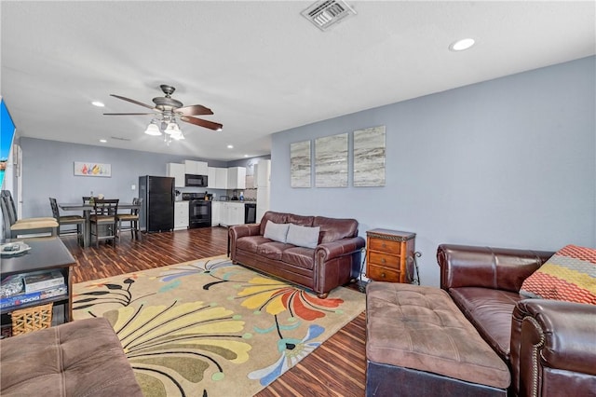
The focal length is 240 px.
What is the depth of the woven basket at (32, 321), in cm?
175.0
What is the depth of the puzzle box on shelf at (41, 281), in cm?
186.7
